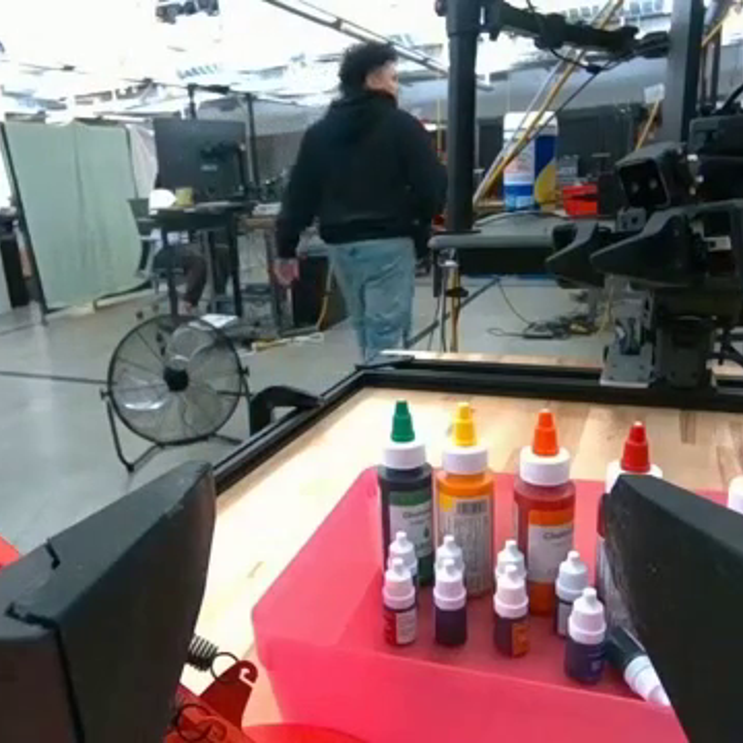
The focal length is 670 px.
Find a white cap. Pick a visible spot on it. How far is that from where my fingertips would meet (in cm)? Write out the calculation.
Where the fingertips would meet: pixel (416, 495), depth ≈ 11.0 cm
White cap: pixel (589, 611), depth ≈ 35.2 cm
Ahead = object depth - fingertip depth = 35.2 - 11.0 = 24.2 cm
Right of the fingertips ≈ 11.4 cm
Down from the fingertips ≈ 10.4 cm
Distance = sqrt(ahead^2 + right^2 + down^2) = sqrt(24.2^2 + 11.4^2 + 10.4^2) = 28.7 cm
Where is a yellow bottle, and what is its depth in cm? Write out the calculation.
Location: (465, 483)
Edges: (465, 403), (465, 587)
Size in pixels = 587 - 403 = 184 px
Actual size ≈ 11.8 cm
Distance from the camera = focal length * actual size / size in pixels = 670 * 11.8 / 184 = 43.0 cm
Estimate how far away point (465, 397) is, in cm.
90.8
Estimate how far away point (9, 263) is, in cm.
504.6
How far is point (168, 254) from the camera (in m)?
3.818
